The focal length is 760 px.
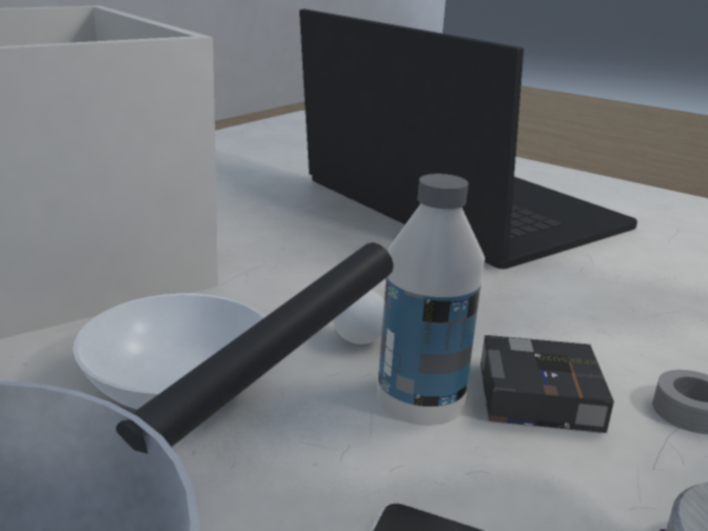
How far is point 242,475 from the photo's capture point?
17.87 inches

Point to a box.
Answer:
[545, 384]

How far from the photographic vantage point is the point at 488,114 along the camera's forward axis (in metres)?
0.704

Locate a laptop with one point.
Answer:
(429, 123)

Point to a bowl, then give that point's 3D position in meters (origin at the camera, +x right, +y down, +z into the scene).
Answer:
(157, 341), at (-0.149, 0.058, 0.567)

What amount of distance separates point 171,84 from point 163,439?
369mm

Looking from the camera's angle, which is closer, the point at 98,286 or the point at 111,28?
the point at 98,286

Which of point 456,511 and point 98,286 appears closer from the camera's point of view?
point 456,511

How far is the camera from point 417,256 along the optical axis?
47.1 cm

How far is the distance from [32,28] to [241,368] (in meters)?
0.563

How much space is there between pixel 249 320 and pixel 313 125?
0.436 m

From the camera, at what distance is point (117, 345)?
547 mm

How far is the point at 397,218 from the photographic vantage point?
863 millimetres

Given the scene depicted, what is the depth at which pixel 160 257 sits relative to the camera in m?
0.642

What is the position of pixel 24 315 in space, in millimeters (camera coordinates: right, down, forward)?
(-260, 40, 586)

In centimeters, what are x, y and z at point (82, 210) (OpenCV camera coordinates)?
(-21.3, -4.3, 58.4)

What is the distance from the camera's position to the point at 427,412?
50.8 centimetres

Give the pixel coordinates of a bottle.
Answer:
(431, 308)

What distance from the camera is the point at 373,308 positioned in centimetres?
58.4

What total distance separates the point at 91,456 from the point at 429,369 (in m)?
0.233
